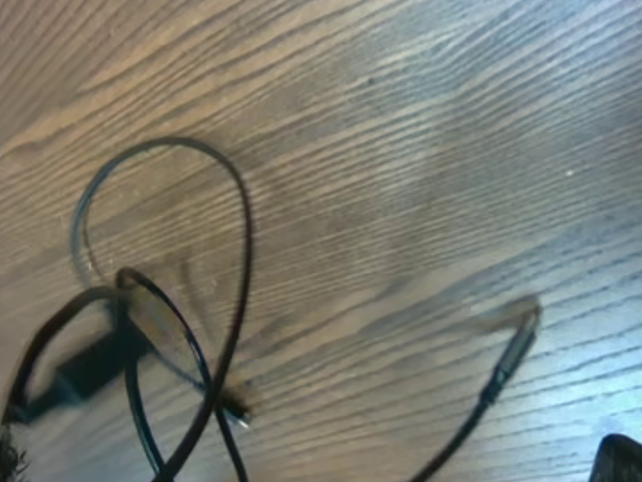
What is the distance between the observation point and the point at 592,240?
0.24m

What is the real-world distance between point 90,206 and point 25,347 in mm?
152

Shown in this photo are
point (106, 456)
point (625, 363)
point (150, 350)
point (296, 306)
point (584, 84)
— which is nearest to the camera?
point (584, 84)

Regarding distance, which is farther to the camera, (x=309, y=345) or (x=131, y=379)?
(x=131, y=379)

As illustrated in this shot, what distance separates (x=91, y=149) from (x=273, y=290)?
0.14 meters

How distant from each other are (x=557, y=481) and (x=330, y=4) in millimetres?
246

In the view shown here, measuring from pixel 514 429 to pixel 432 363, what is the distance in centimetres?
5.0

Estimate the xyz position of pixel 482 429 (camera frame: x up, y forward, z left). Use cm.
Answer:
(-9.4, 28.8, -8.0)

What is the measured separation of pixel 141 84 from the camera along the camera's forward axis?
309 mm

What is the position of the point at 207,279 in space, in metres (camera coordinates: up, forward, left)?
(-0.022, 0.333, 0.065)

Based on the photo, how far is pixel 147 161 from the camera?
0.33 meters

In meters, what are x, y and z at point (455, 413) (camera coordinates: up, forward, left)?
(-0.087, 0.291, -0.068)

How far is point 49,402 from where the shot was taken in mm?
445

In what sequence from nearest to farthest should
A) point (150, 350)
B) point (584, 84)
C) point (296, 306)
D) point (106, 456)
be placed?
point (584, 84)
point (296, 306)
point (150, 350)
point (106, 456)

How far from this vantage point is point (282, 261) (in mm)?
307

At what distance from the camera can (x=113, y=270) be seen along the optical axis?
36.5cm

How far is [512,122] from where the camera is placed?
0.775 ft

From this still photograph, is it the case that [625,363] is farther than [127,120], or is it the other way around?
[127,120]

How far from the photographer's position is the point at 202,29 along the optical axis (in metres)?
0.28

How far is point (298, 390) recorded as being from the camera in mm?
331

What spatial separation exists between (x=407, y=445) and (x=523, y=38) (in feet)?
0.69

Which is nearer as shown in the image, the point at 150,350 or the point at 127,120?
the point at 127,120

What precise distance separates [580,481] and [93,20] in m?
0.34
